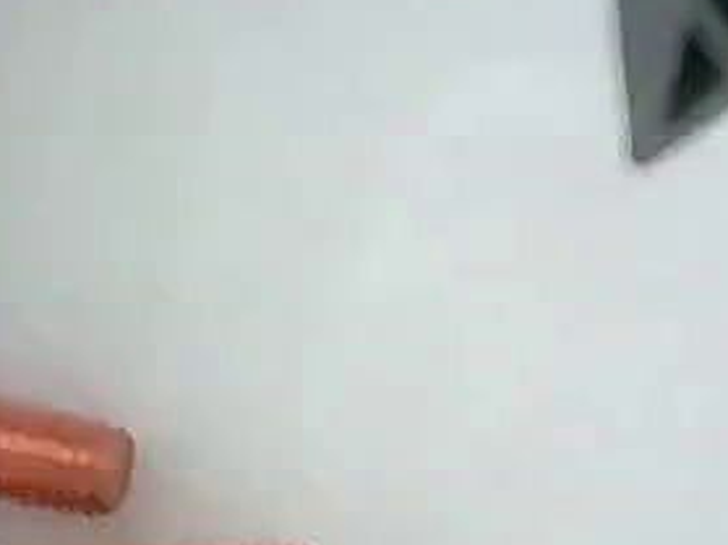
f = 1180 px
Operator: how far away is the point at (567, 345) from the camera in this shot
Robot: 24.8 cm.
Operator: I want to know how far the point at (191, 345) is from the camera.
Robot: 23.0 cm.
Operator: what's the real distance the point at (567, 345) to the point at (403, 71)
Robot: 6.6 cm.
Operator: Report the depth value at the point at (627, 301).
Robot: 25.2 cm.
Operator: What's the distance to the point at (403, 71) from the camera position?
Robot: 25.0 cm.
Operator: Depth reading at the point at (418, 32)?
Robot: 25.2 cm.
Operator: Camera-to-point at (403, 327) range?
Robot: 24.2 cm.
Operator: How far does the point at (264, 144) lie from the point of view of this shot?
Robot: 24.2 cm.
